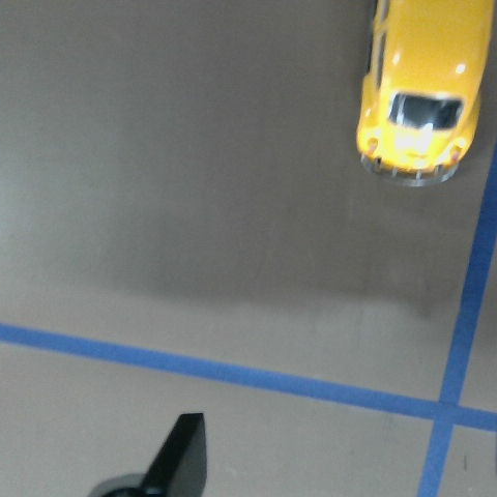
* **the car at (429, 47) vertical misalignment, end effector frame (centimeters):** up by 12.9
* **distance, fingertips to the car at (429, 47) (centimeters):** 13.4
